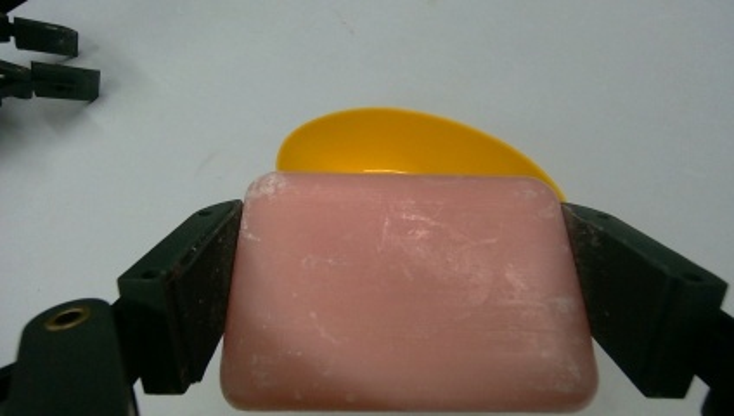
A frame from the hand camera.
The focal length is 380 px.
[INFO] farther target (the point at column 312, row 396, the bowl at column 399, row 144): the bowl at column 399, row 144
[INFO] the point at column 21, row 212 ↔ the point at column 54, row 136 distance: 2.6 inches
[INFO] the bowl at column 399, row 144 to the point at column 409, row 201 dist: 4.1 inches
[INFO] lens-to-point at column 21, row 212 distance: 9.8 inches
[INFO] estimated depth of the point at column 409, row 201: 3.3 inches
